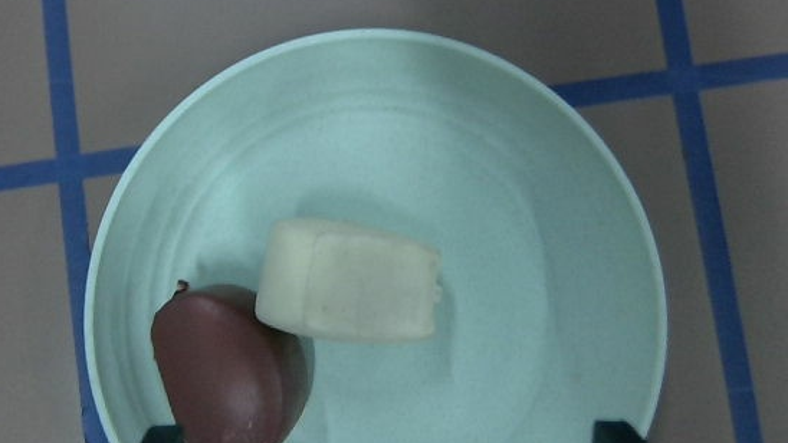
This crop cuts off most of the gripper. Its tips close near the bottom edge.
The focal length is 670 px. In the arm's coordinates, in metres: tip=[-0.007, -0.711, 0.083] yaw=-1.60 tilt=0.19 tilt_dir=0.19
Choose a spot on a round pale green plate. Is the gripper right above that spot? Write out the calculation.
Round pale green plate: at (450, 437)
Going straight down, the gripper lands at: (375, 375)
Gap right in the picture ≈ 0.027 m
Gap up in the picture ≈ -0.022 m
Picture right, in the arm's axes = (cos(yaw), sin(yaw)) = (cos(-1.60), sin(-1.60)) = (-0.029, -1.000)
Picture up, in the arm's axes = (-sin(yaw), cos(yaw)) = (1.000, -0.029)
Move = gap right × picture right + gap up × picture up = 0.027 × (-0.029, -1.000) + (-0.022) × (1.000, -0.029) = (-0.023, -0.026) m
Target = tip + move = (-0.007, -0.711) + (-0.023, -0.026) = (-0.030, -0.737) m
Distance to move = √((-0.023)² + (-0.026)²) = 0.035 m
Lined up (within 0.02 m)? 0.035 ≥ 0.02, so no
